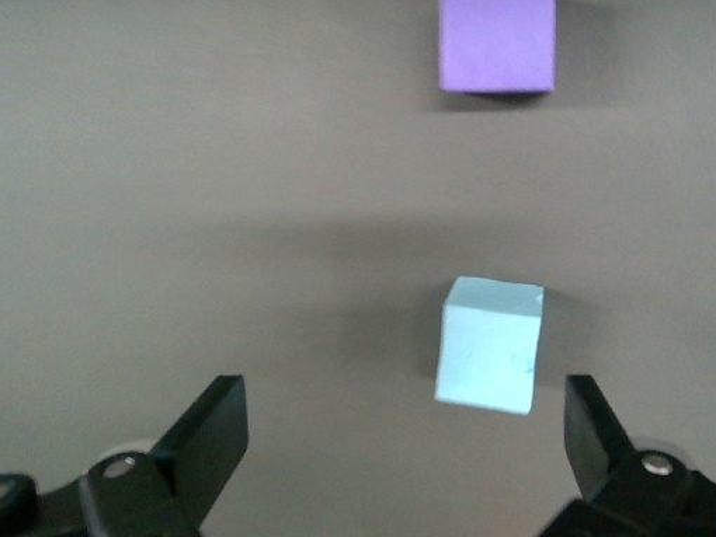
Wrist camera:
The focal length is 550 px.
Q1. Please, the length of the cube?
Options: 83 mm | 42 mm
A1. 83 mm

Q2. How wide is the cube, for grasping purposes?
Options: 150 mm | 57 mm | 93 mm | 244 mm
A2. 57 mm

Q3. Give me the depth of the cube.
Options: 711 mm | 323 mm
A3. 323 mm

